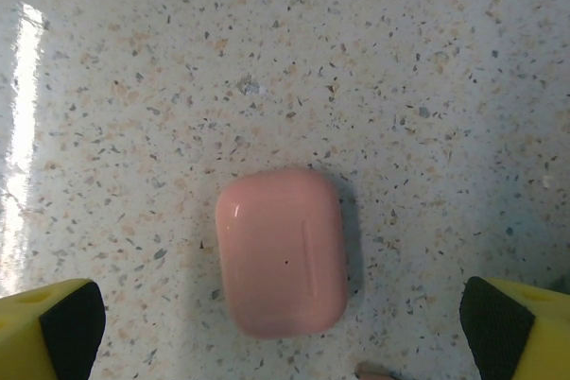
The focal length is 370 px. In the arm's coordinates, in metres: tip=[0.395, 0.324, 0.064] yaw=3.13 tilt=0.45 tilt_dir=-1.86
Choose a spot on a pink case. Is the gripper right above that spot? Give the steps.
Pink case: at (280, 250)
Where the gripper would land: (269, 259)
Offset right in the image ≈ 0.004 m
Offset up in the image ≈ 0.003 m
Image right, in the arm's axes = (cos(yaw), sin(yaw)) = (cos(3.13), sin(3.13)) = (-1.000, 0.012)
Image up, in the arm's axes = (-sin(yaw), cos(yaw)) = (-0.012, -1.000)
Move = offset right × image right + offset up × image up = 0.004 × (-1.000, 0.012) + 0.003 × (-0.012, -1.000) = (-0.004, -0.003) m
Target = tip + move = (0.395, 0.324) + (-0.004, -0.003) = (0.391, 0.321) m
Length of the move = √((-0.004)² + (-0.003)²) = 0.005 m
Lined up (within 0.02 m)? 0.005 < 0.02, so yes
